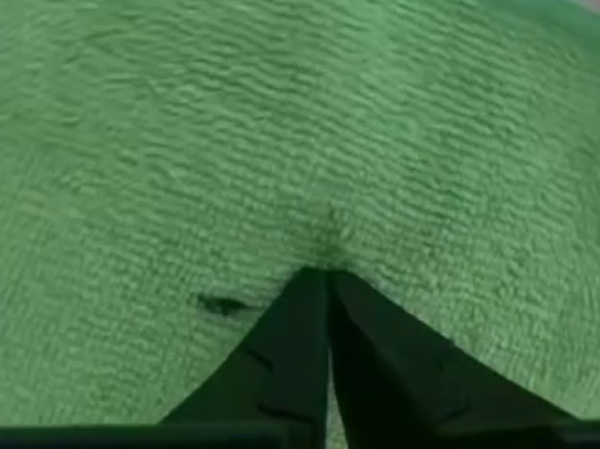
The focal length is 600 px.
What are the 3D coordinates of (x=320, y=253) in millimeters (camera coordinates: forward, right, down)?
(109, 4, 5)

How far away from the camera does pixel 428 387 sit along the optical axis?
66mm

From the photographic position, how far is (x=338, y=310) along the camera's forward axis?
9.2 cm

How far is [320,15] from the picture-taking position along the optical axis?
4.07 inches

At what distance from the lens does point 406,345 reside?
3.02 inches

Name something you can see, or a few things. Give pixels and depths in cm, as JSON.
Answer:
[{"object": "cloth", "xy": [66, 105], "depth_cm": 9.8}]

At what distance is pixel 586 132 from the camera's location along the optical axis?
0.115 metres

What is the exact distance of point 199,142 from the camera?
0.103 meters

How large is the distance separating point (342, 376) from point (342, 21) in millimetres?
60

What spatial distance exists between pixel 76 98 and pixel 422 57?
0.061 m

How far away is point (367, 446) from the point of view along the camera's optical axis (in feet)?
0.276

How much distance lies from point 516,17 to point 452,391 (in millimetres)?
75

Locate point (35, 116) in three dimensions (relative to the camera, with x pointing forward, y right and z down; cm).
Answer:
(9.8, -4.4, -1.8)

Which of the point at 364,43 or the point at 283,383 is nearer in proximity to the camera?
the point at 283,383

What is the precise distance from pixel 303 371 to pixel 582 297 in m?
0.074

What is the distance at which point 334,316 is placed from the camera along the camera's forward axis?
0.093m

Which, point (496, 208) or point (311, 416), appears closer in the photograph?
point (311, 416)
